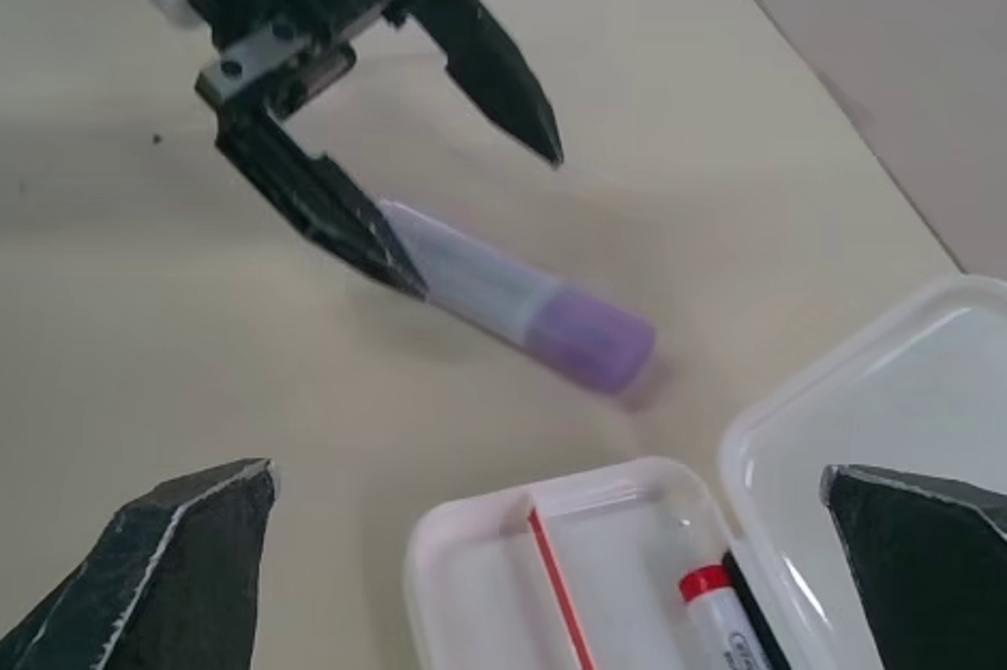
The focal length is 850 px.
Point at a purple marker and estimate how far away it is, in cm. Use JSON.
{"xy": [577, 332], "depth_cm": 26.7}
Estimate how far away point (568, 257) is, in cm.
30.3
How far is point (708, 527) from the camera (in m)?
0.238
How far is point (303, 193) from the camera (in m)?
0.247
